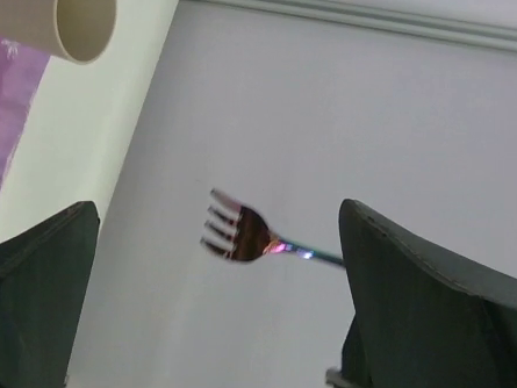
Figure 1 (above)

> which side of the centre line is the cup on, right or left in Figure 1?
Left
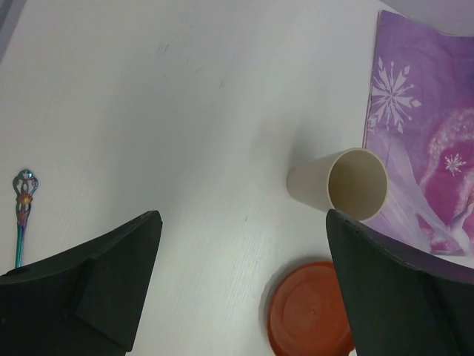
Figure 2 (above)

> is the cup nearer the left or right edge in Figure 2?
Right
